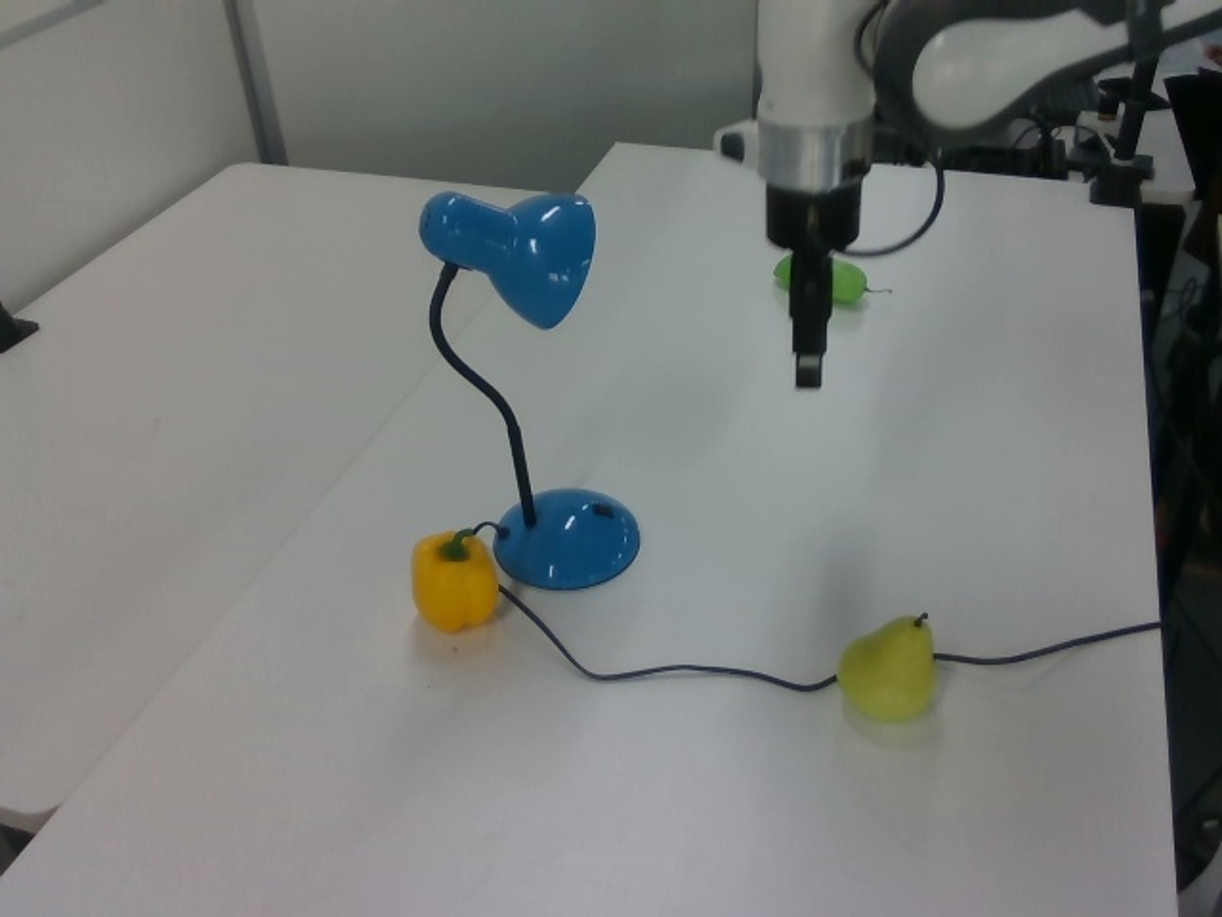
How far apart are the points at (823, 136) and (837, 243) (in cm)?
9.0
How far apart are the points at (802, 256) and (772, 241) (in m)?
0.030
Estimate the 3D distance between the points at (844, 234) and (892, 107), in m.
0.148
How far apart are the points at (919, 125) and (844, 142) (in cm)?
9.7
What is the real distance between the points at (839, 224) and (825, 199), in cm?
2.4
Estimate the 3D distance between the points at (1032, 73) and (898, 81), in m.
0.082
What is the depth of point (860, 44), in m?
0.822
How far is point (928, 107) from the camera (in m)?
0.748
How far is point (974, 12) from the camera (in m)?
0.725
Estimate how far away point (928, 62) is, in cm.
73.3
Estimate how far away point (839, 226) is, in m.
0.899
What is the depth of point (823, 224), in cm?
89.5
